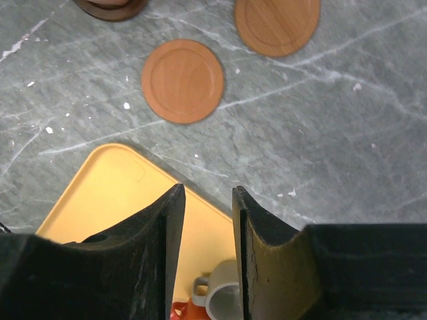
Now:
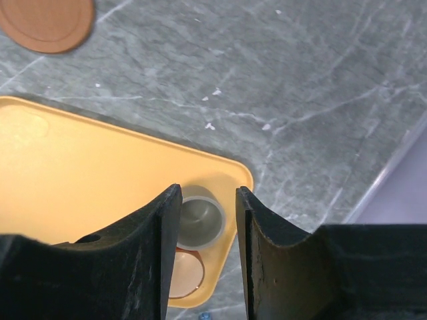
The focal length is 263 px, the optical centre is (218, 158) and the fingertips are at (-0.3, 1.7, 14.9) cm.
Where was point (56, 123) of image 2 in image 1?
[149, 174]
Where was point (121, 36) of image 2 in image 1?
[232, 124]
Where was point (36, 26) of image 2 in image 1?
[170, 99]
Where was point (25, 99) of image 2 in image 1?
[134, 148]
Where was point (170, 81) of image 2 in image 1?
[257, 172]
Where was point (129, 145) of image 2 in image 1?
[200, 211]
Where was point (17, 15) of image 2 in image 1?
[160, 87]
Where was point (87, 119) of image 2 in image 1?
[174, 180]
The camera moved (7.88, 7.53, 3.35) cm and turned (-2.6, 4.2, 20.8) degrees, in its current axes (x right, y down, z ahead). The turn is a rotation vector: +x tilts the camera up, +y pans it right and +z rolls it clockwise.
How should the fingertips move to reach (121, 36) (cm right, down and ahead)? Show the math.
In image 1: (232, 124)
Lens distortion: small
Corrected for the turn = (232, 124) rotated by (2.6, -4.2, -20.8) degrees = (198, 113)
Disparity in x = 198 - 121 = 77 px
Pixels from centre = 198 - 218 = -20 px
Depth = (focal length * move right - pixels from centre * move ahead) / disparity = (263 * 7.88 - (-20) * 3.35) / 77 = (2072.44 - (-67)) / 77 = 2139.44 / 77 = 27.8 cm
Right of the camera: about -10.4 cm
Down from the camera: about -13.0 cm
Offset = (right, down, depth) - fingertips = (-10.4, -13.0, 27.8) - (-0.3, 1.7, 14.9) = (-10.1, -14.7, 12.9) cm
Would the fingertips close on that exact spot? no
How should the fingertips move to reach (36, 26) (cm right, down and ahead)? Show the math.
In image 1: (170, 99)
Lens distortion: small
Corrected for the turn = (170, 99) rotated by (2.6, -4.2, -20.8) degrees = (129, 110)
Disparity in x = 129 - 36 = 93 px
Pixels from centre = 129 - 218 = -89 px
Depth = (focal length * move right - pixels from centre * move ahead) / disparity = (263 * 7.88 - (-89) * 3.35) / 93 = (2072.44 - (-298.15)) / 93 = 2370.59 / 93 = 25.5 cm
Right of the camera: about -17.9 cm
Down from the camera: about -13.0 cm
Offset = (right, down, depth) - fingertips = (-17.9, -13.0, 25.5) - (-0.3, 1.7, 14.9) = (-17.6, -14.7, 10.6) cm
Would the fingertips close on that exact spot? no
